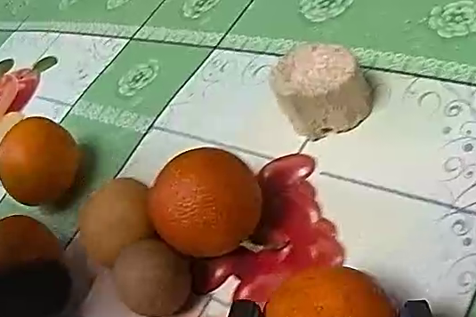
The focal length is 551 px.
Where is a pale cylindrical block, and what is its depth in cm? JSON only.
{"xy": [322, 91], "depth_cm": 16.4}
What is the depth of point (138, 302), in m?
0.143
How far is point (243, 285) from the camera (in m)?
0.153
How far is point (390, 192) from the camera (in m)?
0.157
